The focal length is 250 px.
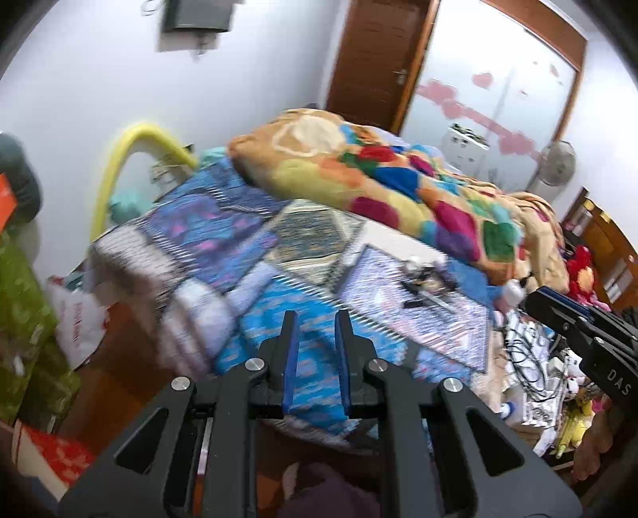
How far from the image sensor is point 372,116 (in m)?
2.472

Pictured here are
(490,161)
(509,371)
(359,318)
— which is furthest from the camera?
(490,161)

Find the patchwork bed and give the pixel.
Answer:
(278,318)

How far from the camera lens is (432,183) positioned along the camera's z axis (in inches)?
25.76

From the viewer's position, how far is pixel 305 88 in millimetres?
2137

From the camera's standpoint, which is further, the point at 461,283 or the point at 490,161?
the point at 490,161

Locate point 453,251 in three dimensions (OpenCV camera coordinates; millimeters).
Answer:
(360, -16, 589)

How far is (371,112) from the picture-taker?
245.1 centimetres

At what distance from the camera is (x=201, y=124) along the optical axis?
117.4 cm

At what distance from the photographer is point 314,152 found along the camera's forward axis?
708 millimetres

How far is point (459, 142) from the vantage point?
59.90 inches

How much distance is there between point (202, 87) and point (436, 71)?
1.846m

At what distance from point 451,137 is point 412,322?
176.7 centimetres

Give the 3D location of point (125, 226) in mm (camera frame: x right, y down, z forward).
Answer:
(-417, -65, 403)

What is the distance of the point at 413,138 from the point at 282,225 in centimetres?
199.1

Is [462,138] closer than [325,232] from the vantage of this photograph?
No

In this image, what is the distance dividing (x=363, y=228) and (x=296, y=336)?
49.2 centimetres

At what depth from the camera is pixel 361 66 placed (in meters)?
2.124
